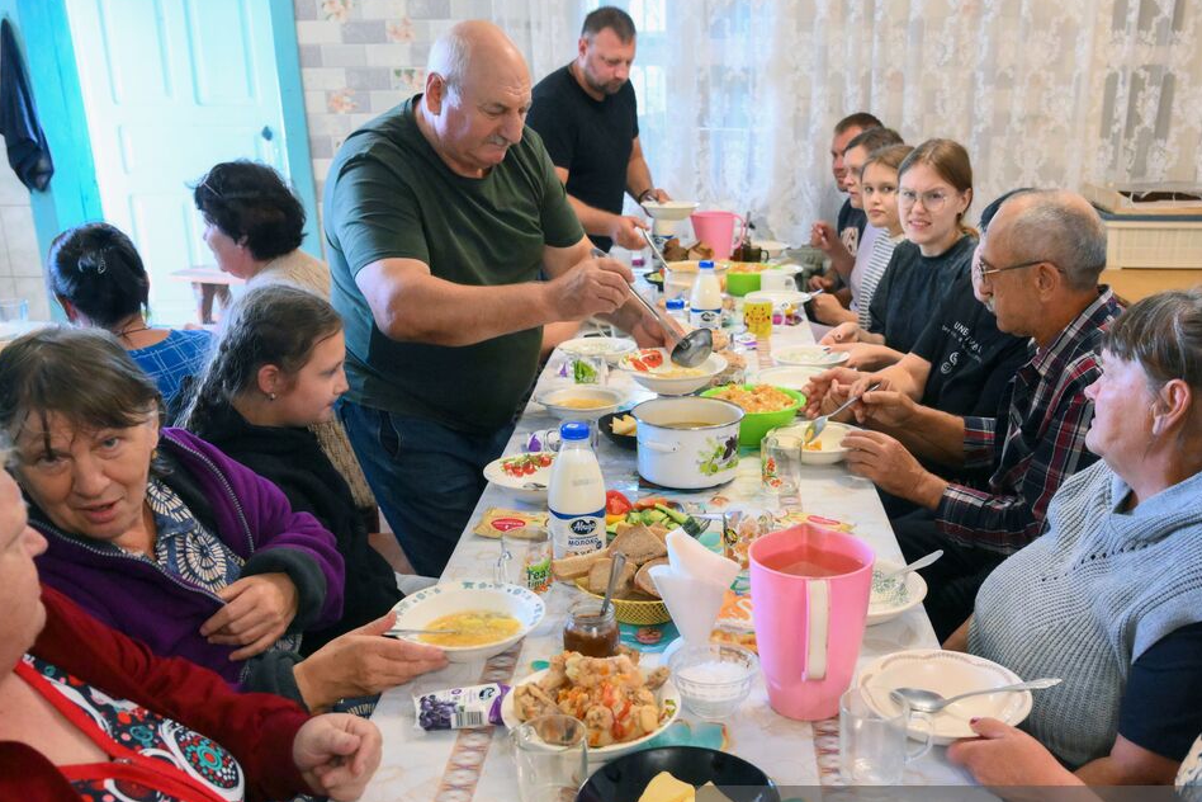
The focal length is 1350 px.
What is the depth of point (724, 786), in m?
1.315
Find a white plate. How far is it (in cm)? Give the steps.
Position in the image: (619, 748)
Edge pixels: (500, 708), (680, 716)
Apparent size = √((680 − 500)² + (716 − 708)²) = 180 px
True size ≈ 19.1 cm
Depth = focal length × true size / apparent size = 1350 × 19.1 / 180 = 143.3 cm
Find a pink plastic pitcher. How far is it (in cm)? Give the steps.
Position in the image: (809, 616)
Edge pixels: (805, 721), (813, 525)
Apparent size = √((813 − 805)² + (721 − 525)²) = 196 px
True size ≈ 21.1 cm
Depth = focal length × true size / apparent size = 1350 × 21.1 / 196 = 145.3 cm
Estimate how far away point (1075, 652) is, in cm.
164.5
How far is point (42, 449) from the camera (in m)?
1.559
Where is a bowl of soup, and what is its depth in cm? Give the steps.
Position in the image: (469, 618)
Edge pixels: (393, 619), (547, 613)
Apparent size = √((547 − 393)² + (619 − 613)²) = 154 px
True size ≈ 19.3 cm
Depth = focal length × true size / apparent size = 1350 × 19.3 / 154 = 169.2 cm
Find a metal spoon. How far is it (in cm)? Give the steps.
Position in the image: (942, 703)
Edge pixels: (894, 699), (1063, 682)
Apparent size = √((1063 − 894)² + (699 − 682)²) = 170 px
True size ≈ 18.4 cm
Depth = focal length × true size / apparent size = 1350 × 18.4 / 170 = 146.1 cm
